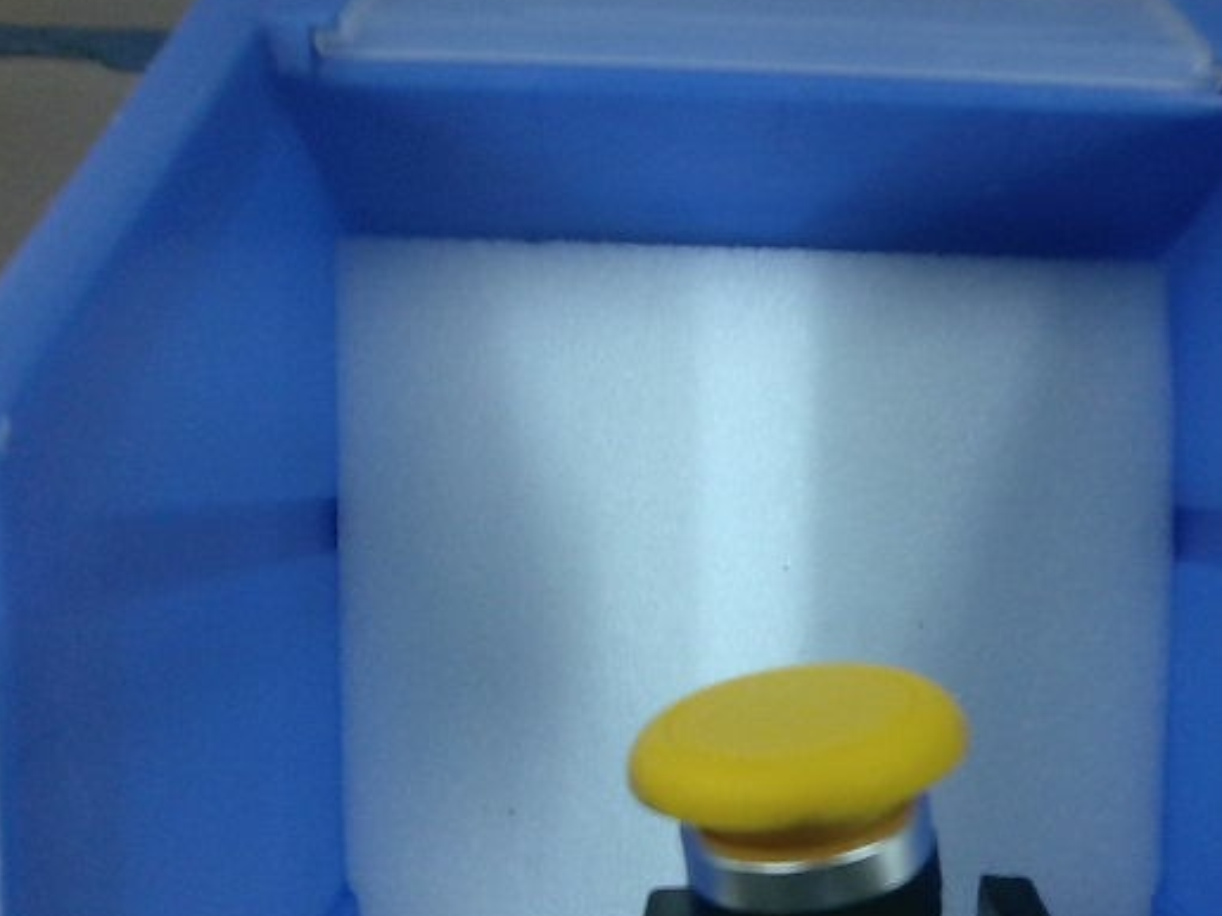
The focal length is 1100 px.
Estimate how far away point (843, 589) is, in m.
0.232
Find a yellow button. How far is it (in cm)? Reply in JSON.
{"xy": [791, 755], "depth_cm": 12.8}
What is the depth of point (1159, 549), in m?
0.234
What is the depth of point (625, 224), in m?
0.221
